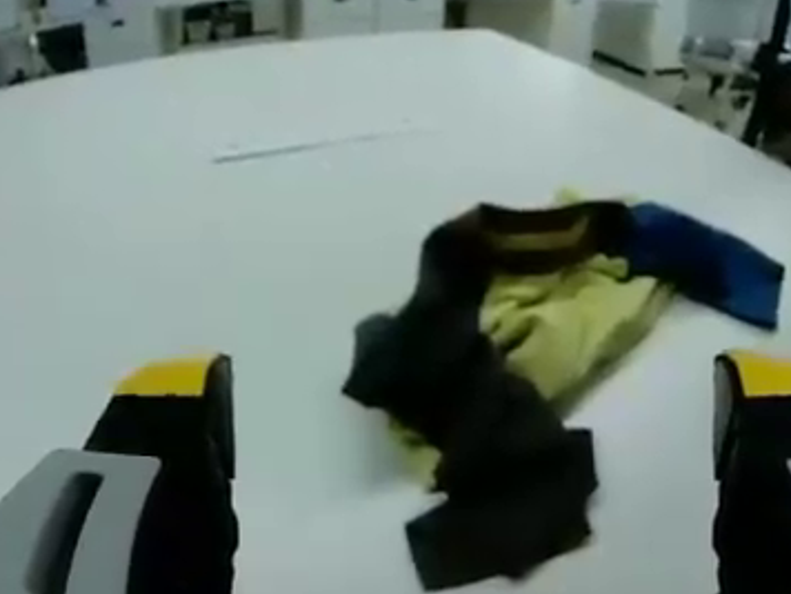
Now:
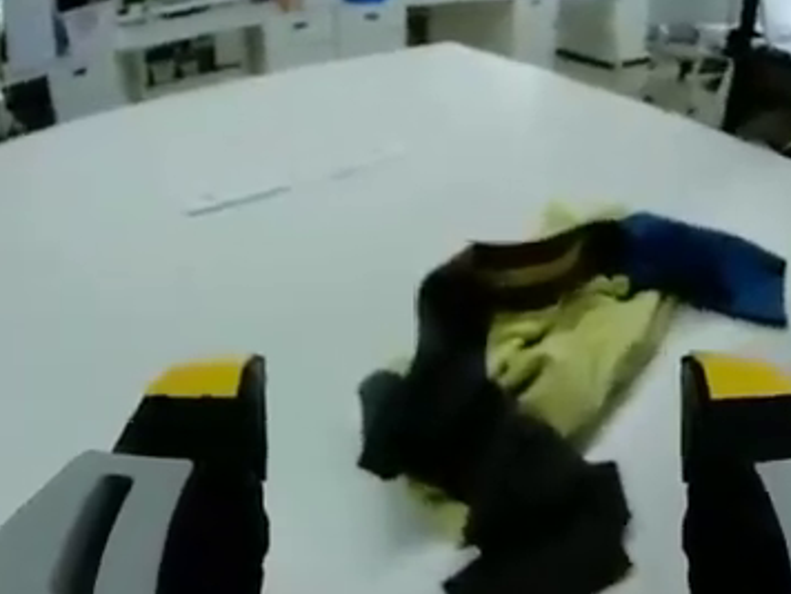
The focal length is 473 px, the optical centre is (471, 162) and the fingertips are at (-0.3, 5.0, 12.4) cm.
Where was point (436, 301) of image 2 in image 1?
[439, 254]
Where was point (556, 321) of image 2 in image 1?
[553, 290]
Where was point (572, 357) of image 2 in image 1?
[563, 324]
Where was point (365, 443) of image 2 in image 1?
[352, 374]
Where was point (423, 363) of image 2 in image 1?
[418, 309]
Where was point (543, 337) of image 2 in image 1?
[538, 302]
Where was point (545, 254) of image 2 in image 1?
[551, 224]
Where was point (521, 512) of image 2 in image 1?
[491, 465]
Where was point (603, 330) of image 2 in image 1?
[596, 306]
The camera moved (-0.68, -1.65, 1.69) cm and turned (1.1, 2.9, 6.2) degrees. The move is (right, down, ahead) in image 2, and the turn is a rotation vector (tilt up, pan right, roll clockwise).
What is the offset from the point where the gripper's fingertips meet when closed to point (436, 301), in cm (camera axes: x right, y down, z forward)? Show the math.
Match in image 1: (439, 254)
Lens distortion: too large to triangulate
Depth by eye ≈ 26.4 cm
Right of the camera ≈ -2.0 cm
Down from the camera ≈ 8.0 cm
From the fingertips = (right, down, depth) − fingertips = (-2.0, 8.0, 26.4) − (-0.3, 5.0, 12.4) = (-1.7, 3.0, 14.0) cm
Would the fingertips close on that exact spot? no
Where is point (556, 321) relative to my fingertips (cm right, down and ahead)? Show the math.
Match in image 1: (553, 290)
Lens distortion: too large to triangulate
Depth by eye ≈ 29.5 cm
Right of the camera ≈ 5.6 cm
Down from the camera ≈ 10.4 cm
From the fingertips = (right, down, depth) − fingertips = (5.6, 10.4, 29.5) − (-0.3, 5.0, 12.4) = (5.9, 5.4, 17.1) cm
Would the fingertips close on that exact spot? no
